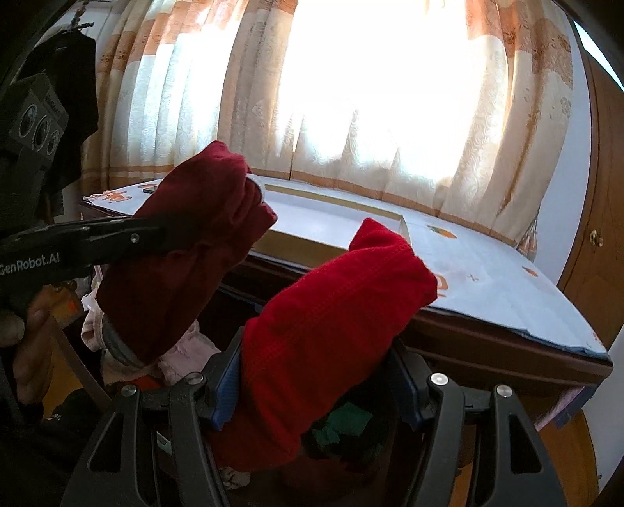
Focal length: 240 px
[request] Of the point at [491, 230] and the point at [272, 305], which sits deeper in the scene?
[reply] point at [491, 230]
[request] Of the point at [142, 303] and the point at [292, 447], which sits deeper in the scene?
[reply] point at [142, 303]
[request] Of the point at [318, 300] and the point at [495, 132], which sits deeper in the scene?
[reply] point at [495, 132]
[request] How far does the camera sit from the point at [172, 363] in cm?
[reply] 19.4
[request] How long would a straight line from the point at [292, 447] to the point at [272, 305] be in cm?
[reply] 6.2
